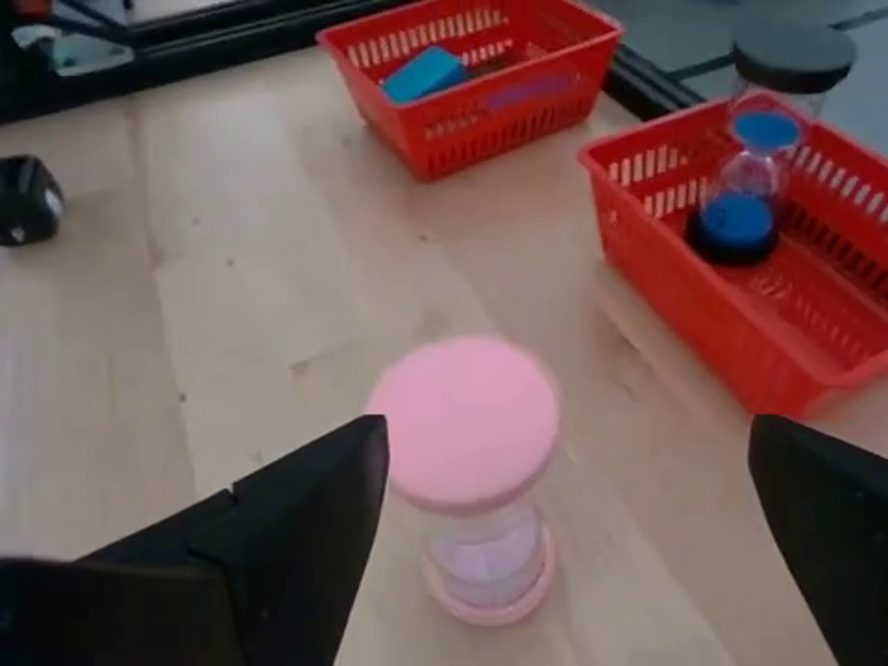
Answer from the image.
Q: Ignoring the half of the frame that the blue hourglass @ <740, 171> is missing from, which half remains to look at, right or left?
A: right
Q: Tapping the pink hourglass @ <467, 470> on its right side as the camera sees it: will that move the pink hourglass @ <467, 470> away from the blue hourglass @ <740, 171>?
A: yes
